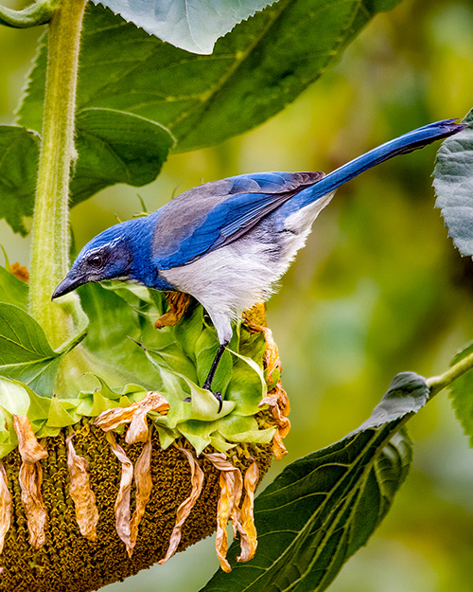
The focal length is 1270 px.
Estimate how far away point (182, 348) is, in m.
0.721
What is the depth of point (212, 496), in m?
0.681
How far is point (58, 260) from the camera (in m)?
0.737
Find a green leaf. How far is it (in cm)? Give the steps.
Position in the image: (329, 501)
Edge pixels: (250, 590), (428, 387)
Size in the image = sqrt((428 - 250)**2 + (590 - 387)**2) = 270 px
Actual size ~ 16.5 cm
Depth = focal length * actual size / size in the image = 1270 * 16.5 / 270 = 77.6 cm
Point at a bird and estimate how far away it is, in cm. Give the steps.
Position in the image: (228, 236)
Edge pixels: (52, 296), (464, 125)
Size in the image = sqrt((464 - 52)**2 + (296 - 125)**2) = 446 px
Actual size ~ 28.4 cm
Depth = focal length * actual size / size in the image = 1270 * 28.4 / 446 = 80.9 cm
